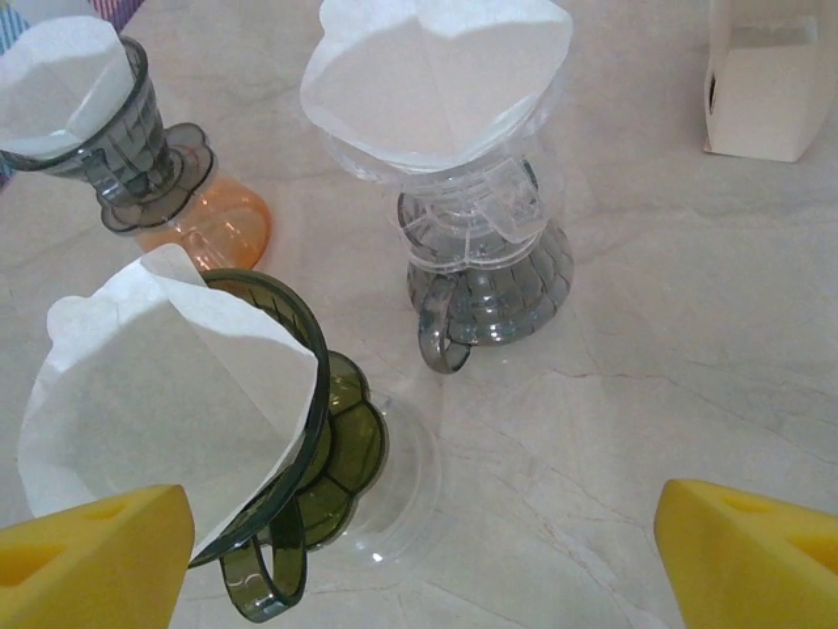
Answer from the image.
[request] Tell me the along-axis distance from the gripper's tips to the green dripper @ x=316, y=434. Answer in cm. Tell me briefly.
[reply] Something like 5.8 centimeters.
[request] Give the along-axis distance from the fingertip plane to the filter @ x=432, y=72. Answer in cm. Answer in a sentence.
[reply] That'd be 16.8 centimeters.
[request] Per the end effector's camera, does it need to go up or down to point at the filter @ x=432, y=72? Answer in a sentence.
[reply] Nudge it up.
[request] Is the green dripper @ x=316, y=434 to your left, gripper-wise? True or false?
[reply] True
[request] Could you tell me how far to the left or right the filter @ x=432, y=72 is from the fingers? Answer in cm. Tell me briefly.
[reply] About 0.6 centimeters to the right.
